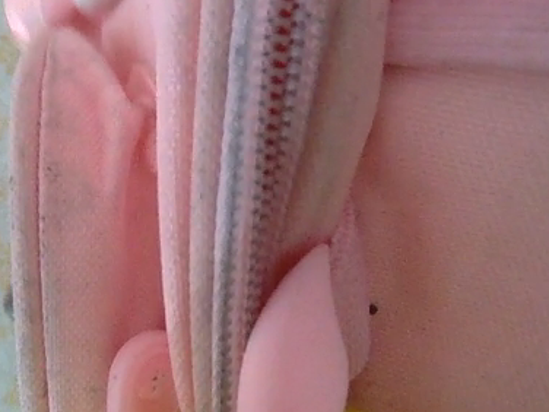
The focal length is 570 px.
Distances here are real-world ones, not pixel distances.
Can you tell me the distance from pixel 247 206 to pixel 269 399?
0.021m

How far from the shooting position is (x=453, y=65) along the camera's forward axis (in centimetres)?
6.7

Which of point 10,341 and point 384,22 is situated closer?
point 384,22

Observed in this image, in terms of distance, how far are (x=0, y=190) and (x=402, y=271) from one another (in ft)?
1.967

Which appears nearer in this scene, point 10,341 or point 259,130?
point 259,130

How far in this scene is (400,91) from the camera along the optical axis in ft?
0.230

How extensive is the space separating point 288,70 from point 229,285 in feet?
0.082

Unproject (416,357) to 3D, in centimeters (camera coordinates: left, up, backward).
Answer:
(-2.0, -2.1, -8.0)

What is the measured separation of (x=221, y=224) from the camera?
6.5 centimetres

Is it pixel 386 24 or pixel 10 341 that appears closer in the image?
pixel 386 24

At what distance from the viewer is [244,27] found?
60 millimetres

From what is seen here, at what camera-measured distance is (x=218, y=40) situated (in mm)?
61

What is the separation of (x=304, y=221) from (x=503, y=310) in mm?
30

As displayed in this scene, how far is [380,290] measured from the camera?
0.079 meters

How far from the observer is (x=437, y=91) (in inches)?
2.70

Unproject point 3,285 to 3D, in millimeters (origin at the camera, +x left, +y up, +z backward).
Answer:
(284, -83, -592)

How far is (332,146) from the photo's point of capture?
0.219 ft

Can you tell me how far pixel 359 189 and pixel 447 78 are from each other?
1.8 cm

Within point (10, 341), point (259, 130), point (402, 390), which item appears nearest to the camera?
point (259, 130)

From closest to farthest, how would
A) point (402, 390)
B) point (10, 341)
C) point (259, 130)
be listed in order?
1. point (259, 130)
2. point (402, 390)
3. point (10, 341)

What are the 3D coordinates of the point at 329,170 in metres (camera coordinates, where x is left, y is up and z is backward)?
(-0.006, 0.004, -0.068)

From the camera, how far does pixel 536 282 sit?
72 millimetres
